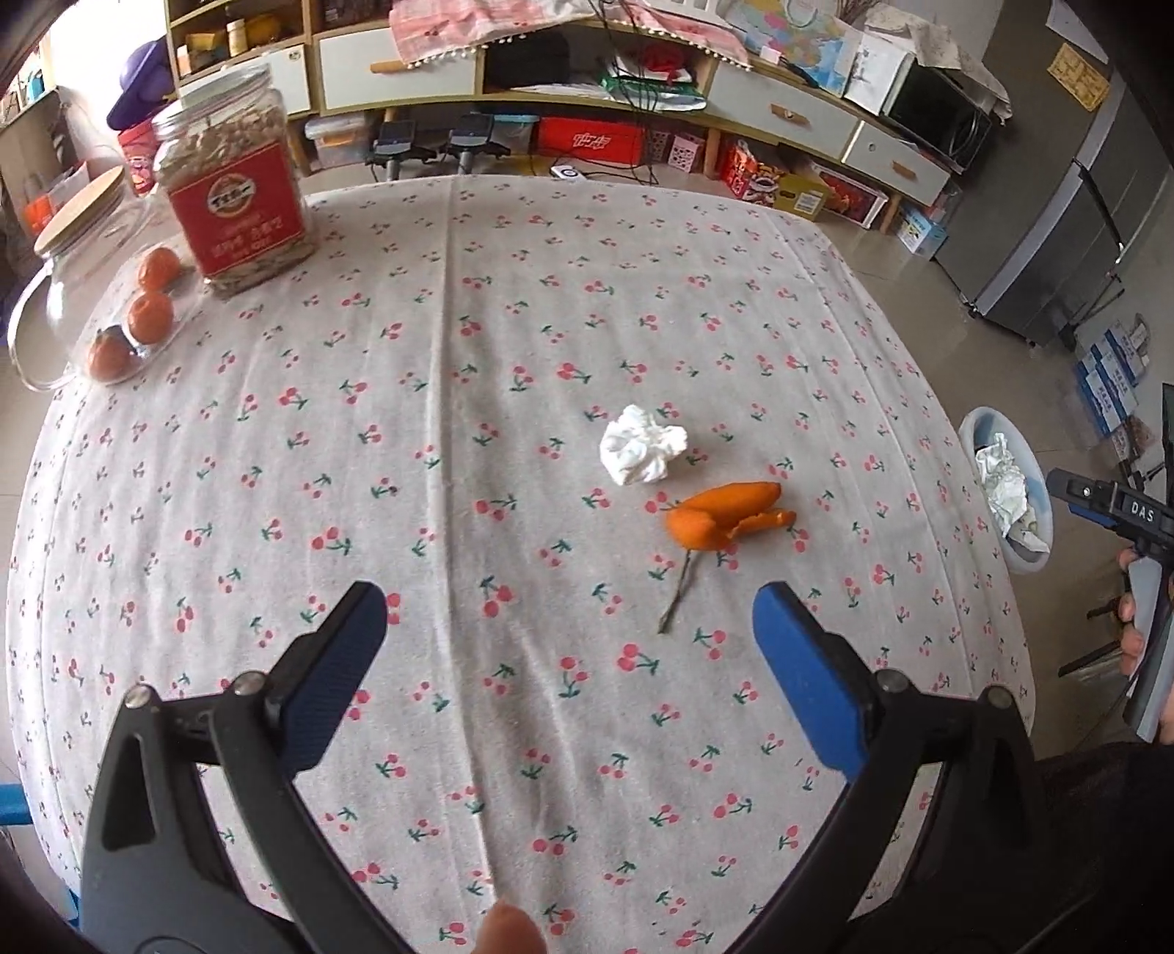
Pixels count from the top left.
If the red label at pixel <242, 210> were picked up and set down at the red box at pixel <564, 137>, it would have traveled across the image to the right.
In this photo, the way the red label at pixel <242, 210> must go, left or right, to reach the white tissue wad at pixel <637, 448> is right.
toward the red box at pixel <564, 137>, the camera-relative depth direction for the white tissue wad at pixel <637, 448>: farther
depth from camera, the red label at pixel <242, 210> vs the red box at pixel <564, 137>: closer
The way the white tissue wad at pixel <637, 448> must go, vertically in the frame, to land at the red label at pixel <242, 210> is up.
